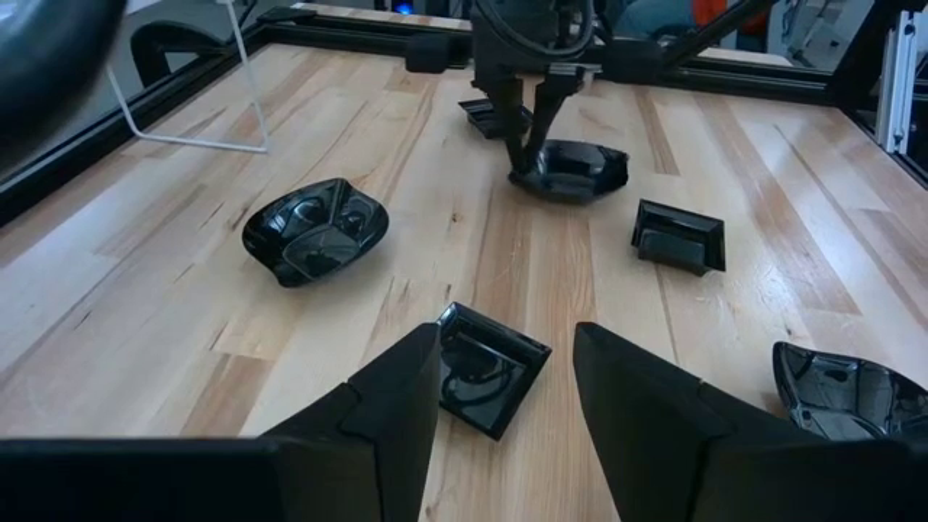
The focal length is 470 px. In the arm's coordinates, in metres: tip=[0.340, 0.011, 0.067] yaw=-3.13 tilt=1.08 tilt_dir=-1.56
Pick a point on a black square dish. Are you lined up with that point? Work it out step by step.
Black square dish: at (495, 360)
Going straight down, the gripper lands at: (491, 505)
Offset right in the picture ≈ 0.005 m
Offset up in the picture ≈ 0.072 m
Picture right, in the arm's axes = (cos(yaw), sin(yaw)) = (cos(-3.13), sin(-3.13)) = (-1.000, -0.012)
Picture up, in the arm's axes = (-sin(yaw), cos(yaw)) = (0.012, -1.000)
Move = offset right × picture right + offset up × picture up = 0.005 × (-1.000, -0.012) + 0.072 × (0.012, -1.000) = (-0.004, -0.072) m
Target = tip + move = (0.340, 0.011) + (-0.004, -0.072) = (0.336, -0.061) m
Distance to move = √((-0.004)² + (-0.072)²) = 0.072 m
Lined up (within 0.02 m)? 0.072 ≥ 0.02, so no
